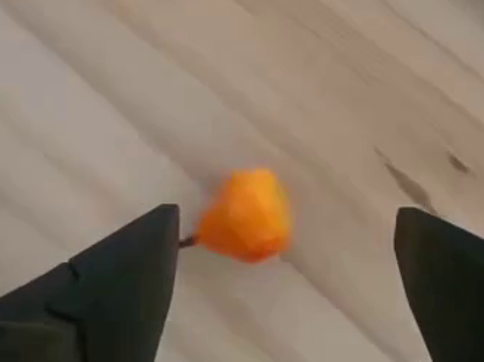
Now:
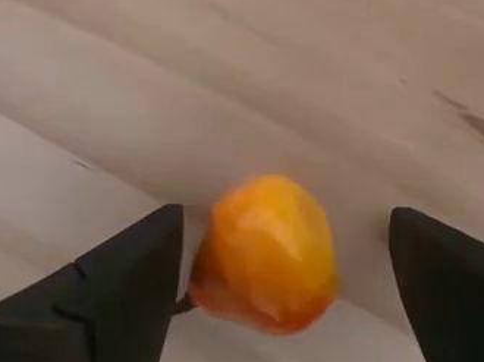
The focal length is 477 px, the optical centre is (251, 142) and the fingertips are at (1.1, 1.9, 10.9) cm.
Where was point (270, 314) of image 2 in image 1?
[244, 246]
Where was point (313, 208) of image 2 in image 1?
[283, 194]
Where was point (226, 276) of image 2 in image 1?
[221, 222]
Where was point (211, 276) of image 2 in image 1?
[214, 220]
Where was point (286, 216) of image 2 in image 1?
[266, 193]
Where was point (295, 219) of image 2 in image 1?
[271, 196]
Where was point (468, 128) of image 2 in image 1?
[389, 173]
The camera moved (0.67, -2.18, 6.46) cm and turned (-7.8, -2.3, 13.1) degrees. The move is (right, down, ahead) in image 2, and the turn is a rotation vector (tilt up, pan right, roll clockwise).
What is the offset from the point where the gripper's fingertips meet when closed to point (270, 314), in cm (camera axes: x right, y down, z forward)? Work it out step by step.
Same point in image 1: (244, 246)
Lens distortion: small
Without the rotation = (244, 246) rotated by (7.8, 2.3, -13.1) degrees = (279, 177)
Shift in y = 177 - 314 = -137 px
Pixels from centre = 177 - 142 = 35 px
Depth = (focal length * move down - pixels from centre * move ahead) / shift = (477 * (-2.18) - 35 * 6.46) / (-137) = (-1039.86 - 226.1) / (-137) = -1265.96 / (-137) = 9.2 cm
Right of the camera = (x - centre x) * depth / focal length = (270 - 251) * 9.2 / 477 = 0.4 cm
Down from the camera = (y - centre y) * depth / focal length = (314 - 142) * 9.2 / 477 = 3.3 cm
From the fingertips = (right, down, depth) - fingertips = (0.4, 3.3, 9.2) - (1.1, 1.9, 10.9) = (-0.7, 1.4, -1.7) cm
Between the fingers? yes
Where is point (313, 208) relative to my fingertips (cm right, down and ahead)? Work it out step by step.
Same point in image 1: (283, 194)
Lens distortion: small
Without the rotation = (283, 194) rotated by (7.8, 2.3, -13.1) degrees = (306, 119)
Shift in y = 119 - 208 = -89 px
Pixels from centre = 119 - 142 = -23 px
Depth = (focal length * move down - pixels from centre * move ahead) / shift = (477 * (-2.18) - (-23) * 6.46) / (-89) = (-1039.86 - (-148.58)) / (-89) = -891.28 / (-89) = 10.0 cm
Right of the camera = (x - centre x) * depth / focal length = (313 - 251) * 10.0 / 477 = 1.3 cm
Down from the camera = (y - centre y) * depth / focal length = (208 - 142) * 10.0 / 477 = 1.4 cm
From the fingertips = (right, down, depth) - fingertips = (1.3, 1.4, 10.0) - (1.1, 1.9, 10.9) = (0.2, -0.5, -0.9) cm
Between the fingers? yes
